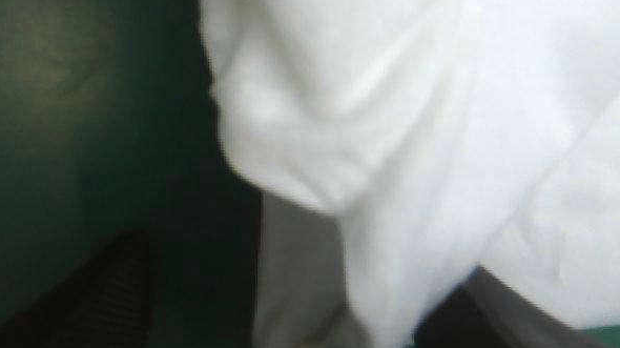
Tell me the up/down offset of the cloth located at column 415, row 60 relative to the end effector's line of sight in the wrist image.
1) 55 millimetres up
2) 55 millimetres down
1
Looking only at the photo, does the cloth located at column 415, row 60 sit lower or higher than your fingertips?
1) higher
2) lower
1
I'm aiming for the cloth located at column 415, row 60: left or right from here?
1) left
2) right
2
